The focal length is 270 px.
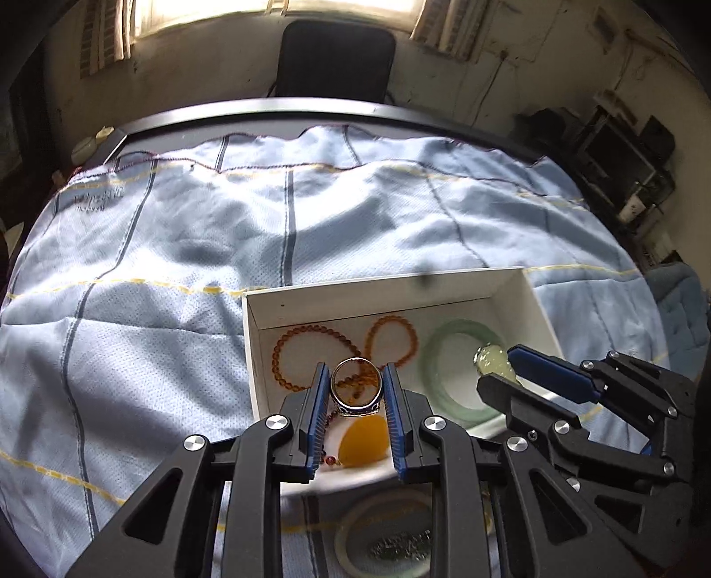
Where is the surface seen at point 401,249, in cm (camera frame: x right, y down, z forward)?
(3.7, -4.5, 22.6)

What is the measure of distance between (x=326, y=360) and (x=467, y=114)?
1409 mm

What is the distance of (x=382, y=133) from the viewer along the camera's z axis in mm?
335

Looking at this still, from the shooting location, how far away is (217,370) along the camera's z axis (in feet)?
0.48

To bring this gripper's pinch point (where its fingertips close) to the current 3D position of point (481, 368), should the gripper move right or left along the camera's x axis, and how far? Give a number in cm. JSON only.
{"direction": "right", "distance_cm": 6.4}

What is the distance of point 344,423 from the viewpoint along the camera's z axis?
0.14m

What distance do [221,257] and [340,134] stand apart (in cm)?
23.6

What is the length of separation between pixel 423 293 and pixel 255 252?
11.6cm

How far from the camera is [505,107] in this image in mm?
969

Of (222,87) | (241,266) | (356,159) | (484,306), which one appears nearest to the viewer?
(241,266)

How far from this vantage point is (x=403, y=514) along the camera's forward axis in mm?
125

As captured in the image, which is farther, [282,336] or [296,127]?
[296,127]

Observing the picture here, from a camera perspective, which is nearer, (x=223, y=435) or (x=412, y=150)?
(x=223, y=435)

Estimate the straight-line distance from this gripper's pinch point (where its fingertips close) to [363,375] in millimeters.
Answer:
27

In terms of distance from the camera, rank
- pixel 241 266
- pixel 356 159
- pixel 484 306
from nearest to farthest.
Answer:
1. pixel 241 266
2. pixel 484 306
3. pixel 356 159

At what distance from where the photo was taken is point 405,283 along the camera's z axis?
0.502 feet

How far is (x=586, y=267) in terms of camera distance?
0.832 ft

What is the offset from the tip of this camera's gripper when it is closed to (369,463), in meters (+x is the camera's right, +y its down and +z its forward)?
(0.007, 0.051, -0.001)

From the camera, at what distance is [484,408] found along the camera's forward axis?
0.16 metres

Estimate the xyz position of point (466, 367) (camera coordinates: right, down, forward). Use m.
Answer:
(0.076, 0.045, 0.175)

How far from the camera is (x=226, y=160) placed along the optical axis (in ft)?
0.83

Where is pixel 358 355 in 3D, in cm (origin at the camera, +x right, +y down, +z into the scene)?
(0.1, 3.2, 16.6)

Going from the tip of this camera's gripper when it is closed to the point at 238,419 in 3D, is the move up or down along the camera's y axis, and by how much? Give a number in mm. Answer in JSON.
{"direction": "down", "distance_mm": 31}

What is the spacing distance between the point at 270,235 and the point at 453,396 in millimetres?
164

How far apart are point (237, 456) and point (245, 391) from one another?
0.09m

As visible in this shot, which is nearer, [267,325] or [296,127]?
[267,325]

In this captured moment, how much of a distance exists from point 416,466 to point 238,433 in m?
0.11
